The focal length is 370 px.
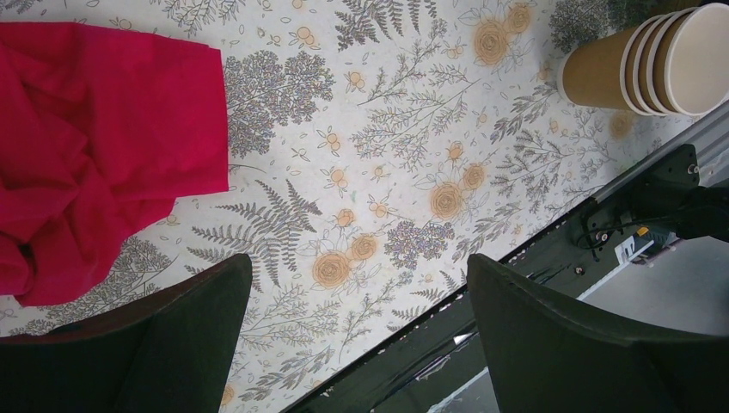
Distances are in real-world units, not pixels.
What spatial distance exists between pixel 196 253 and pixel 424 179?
23.9 centimetres

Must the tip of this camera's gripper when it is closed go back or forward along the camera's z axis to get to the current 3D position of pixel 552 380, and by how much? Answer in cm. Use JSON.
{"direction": "back", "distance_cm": 6.6}

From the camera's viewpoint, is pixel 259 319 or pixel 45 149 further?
pixel 259 319

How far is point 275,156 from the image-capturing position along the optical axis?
344 millimetres

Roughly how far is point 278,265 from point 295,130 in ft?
0.439

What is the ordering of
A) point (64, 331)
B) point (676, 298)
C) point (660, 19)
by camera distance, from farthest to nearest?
point (676, 298) > point (660, 19) > point (64, 331)

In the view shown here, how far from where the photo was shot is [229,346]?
124 mm

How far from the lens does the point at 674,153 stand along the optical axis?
0.496m

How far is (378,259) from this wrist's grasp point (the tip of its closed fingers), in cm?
25.7

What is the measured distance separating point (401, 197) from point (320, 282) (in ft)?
0.406

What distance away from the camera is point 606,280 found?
522 mm

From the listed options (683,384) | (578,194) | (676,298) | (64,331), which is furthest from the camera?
(676,298)

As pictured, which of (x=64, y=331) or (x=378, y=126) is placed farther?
(x=378, y=126)

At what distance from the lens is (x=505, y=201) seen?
1.440 ft

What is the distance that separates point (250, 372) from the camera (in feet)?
1.272

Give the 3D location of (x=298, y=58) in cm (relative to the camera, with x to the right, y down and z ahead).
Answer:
(-6.1, -13.6, 33.1)

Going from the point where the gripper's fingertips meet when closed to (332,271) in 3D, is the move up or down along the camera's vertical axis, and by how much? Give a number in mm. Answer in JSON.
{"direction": "down", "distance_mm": 45}

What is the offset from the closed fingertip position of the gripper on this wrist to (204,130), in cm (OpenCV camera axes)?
(-13.5, -8.6, 16.2)

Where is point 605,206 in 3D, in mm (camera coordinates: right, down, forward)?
(314, -6, 480)

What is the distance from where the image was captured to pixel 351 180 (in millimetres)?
373

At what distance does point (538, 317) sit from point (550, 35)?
0.418 meters

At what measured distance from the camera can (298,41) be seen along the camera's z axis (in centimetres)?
32.7

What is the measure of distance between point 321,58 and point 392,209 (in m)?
0.165

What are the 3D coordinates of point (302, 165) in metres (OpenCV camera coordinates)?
(-0.061, -0.043, 0.354)

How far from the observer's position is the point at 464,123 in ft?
1.306

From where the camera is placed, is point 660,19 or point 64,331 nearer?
point 64,331

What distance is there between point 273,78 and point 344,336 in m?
0.278
